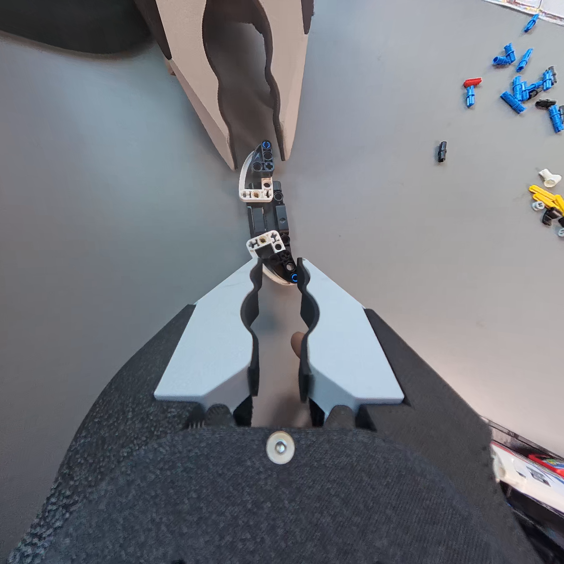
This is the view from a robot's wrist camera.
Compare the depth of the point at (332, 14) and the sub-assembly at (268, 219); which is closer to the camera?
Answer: The sub-assembly at (268, 219).
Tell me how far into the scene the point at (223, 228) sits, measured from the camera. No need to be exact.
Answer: 17 cm.
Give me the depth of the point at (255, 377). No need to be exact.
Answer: 8 cm.
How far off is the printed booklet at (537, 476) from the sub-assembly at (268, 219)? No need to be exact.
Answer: 22 cm.
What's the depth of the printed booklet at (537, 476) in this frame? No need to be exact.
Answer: 13 cm.
